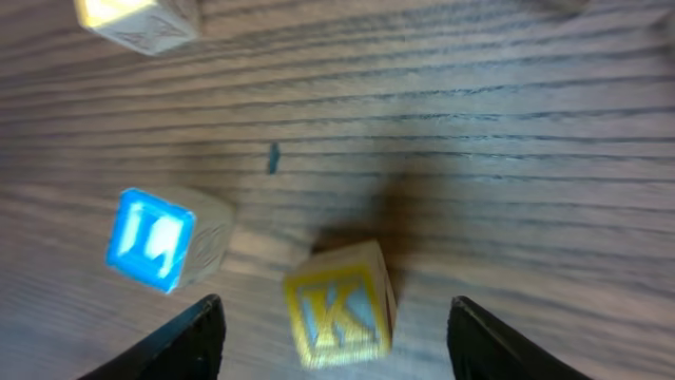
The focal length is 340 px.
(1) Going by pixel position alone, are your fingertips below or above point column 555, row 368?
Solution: above
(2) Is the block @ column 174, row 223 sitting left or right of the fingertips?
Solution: left
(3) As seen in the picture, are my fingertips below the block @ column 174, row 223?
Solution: yes
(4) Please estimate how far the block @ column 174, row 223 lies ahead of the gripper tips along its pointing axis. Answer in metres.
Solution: 0.031
